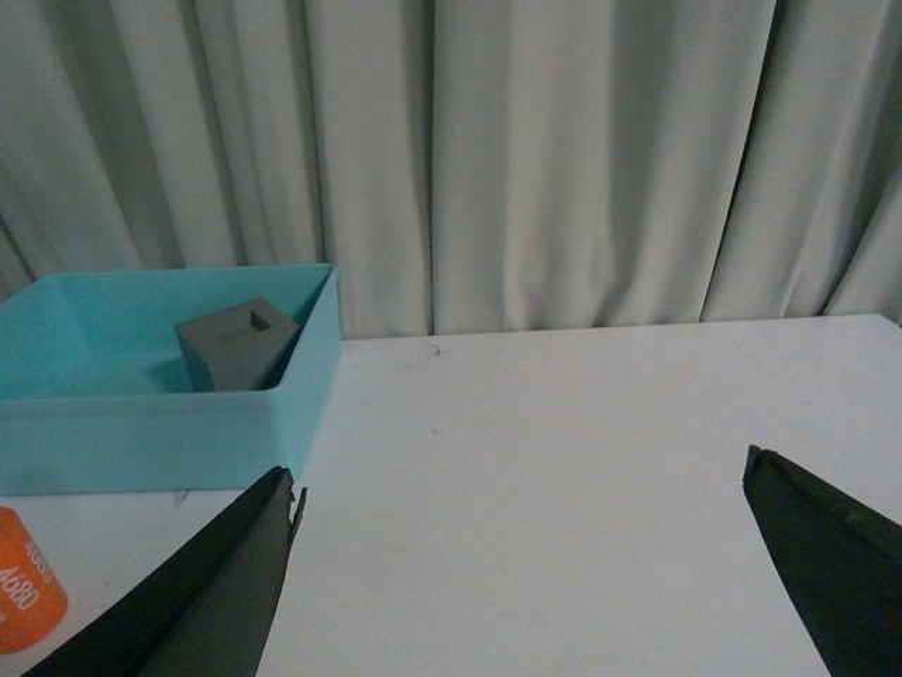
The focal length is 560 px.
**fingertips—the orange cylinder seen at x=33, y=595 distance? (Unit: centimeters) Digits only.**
37.7

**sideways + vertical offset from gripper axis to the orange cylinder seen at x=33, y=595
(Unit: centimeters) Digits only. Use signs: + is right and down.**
-26.3, 23.1

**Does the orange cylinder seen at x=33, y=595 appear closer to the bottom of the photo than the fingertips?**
yes

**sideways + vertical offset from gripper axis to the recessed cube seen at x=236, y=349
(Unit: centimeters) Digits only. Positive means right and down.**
-19.8, 17.8

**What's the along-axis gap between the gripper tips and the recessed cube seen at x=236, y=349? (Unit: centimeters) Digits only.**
34.5

